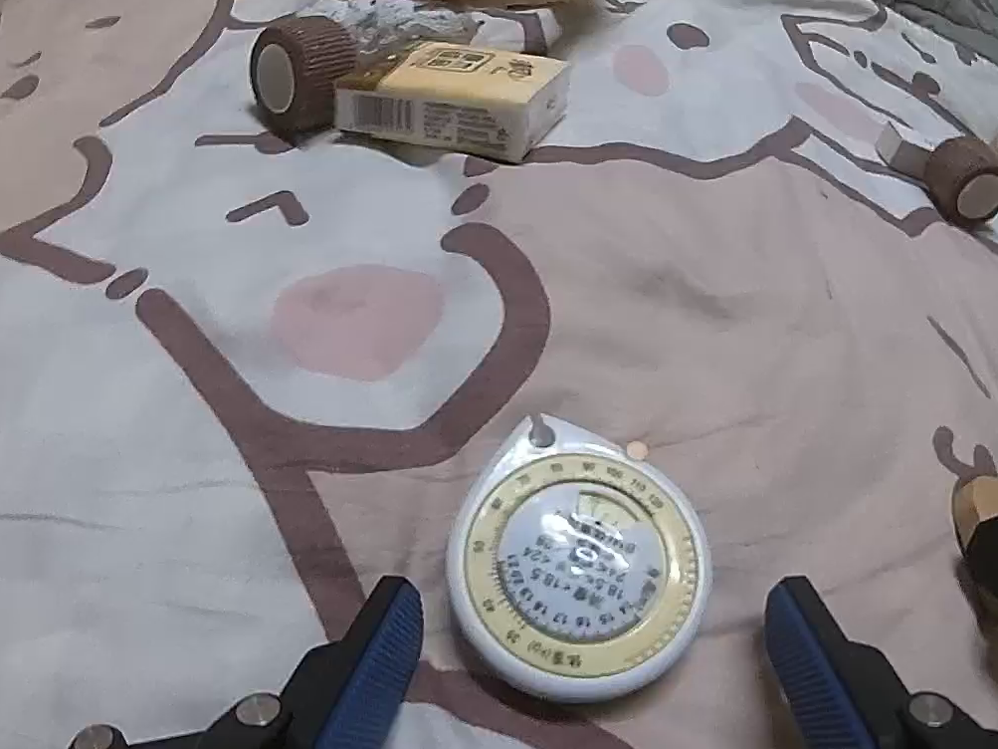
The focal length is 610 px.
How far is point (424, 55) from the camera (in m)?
0.190
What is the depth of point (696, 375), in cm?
15.5
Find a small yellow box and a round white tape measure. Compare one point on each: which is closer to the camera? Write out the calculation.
Small yellow box: pixel (437, 96), depth: about 17.6 cm
Round white tape measure: pixel (575, 555), depth: about 11.3 cm
Depths: 11.3 < 17.6
Closer: round white tape measure
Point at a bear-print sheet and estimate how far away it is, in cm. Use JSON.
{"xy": [144, 374], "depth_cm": 12.3}
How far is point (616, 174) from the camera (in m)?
0.198
